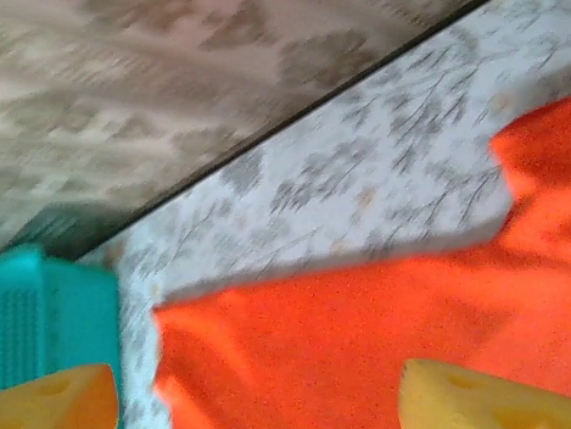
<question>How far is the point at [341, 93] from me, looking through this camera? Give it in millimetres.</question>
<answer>346</answer>
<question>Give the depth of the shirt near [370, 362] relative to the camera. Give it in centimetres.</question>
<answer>30.6</answer>
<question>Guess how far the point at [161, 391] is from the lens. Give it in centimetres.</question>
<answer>46.8</answer>
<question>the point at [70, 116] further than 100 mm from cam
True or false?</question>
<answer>True.</answer>
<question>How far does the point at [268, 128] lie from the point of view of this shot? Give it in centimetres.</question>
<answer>40.1</answer>
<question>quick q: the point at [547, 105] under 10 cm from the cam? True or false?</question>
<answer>False.</answer>
